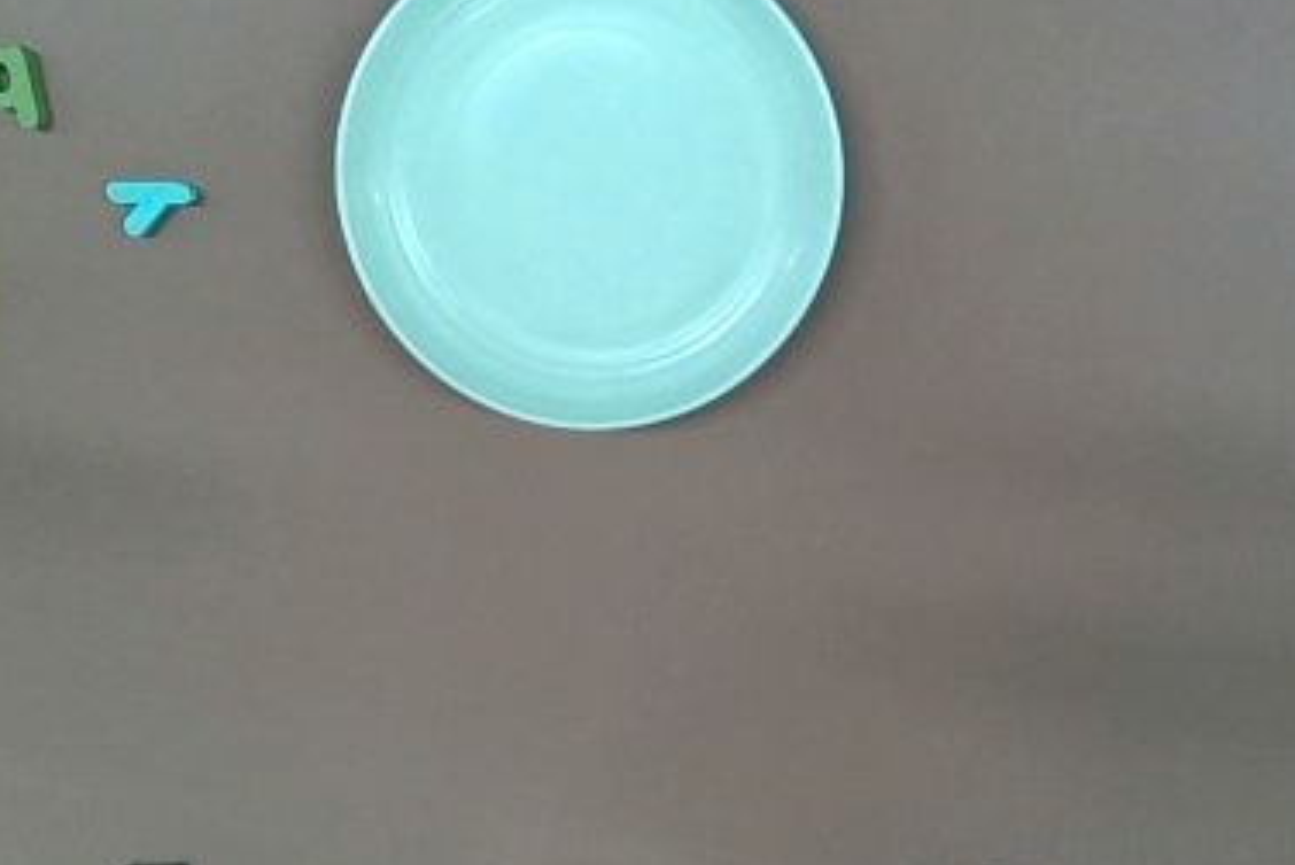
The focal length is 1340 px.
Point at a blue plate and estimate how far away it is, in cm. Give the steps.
Pixel: (590, 180)
Edges: (339, 174), (842, 174)
Span in the image = 842 - 339 = 503 px
Actual span ≈ 19.8 cm
Distance from the camera = focal length · actual span / span in the image = 1340 · 19.8 / 503 = 52.7 cm
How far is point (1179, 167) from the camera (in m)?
0.538
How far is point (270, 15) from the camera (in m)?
0.534
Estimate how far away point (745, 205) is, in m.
0.541
